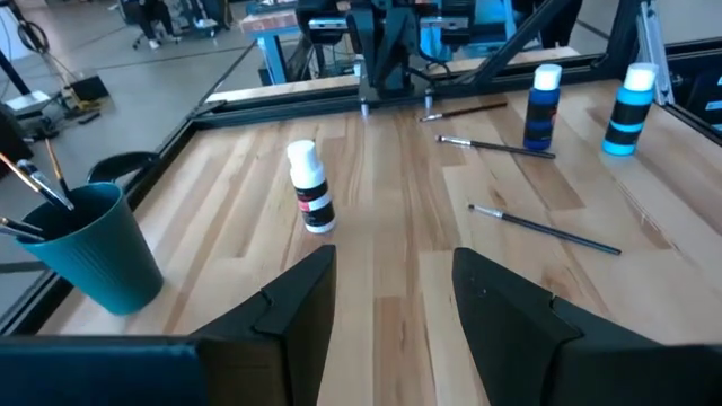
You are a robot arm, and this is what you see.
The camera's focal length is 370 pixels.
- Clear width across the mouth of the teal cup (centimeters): 7.0
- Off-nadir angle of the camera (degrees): 52
